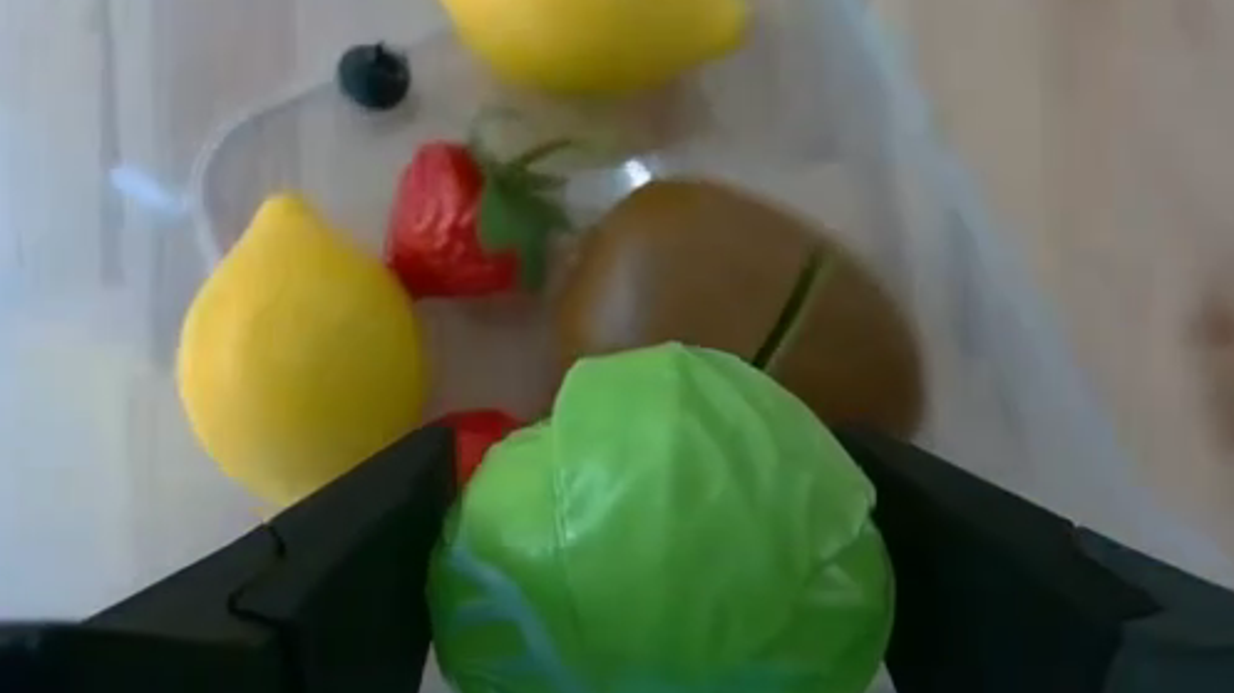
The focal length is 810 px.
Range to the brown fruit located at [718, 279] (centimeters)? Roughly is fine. That's 12 cm.
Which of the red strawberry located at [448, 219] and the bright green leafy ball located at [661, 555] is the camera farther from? the red strawberry
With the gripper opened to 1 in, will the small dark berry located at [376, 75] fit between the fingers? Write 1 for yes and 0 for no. 1
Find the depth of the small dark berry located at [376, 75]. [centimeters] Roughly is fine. Depth: 17 cm.
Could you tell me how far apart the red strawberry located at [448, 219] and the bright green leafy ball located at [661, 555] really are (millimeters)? Approximately 87 mm.
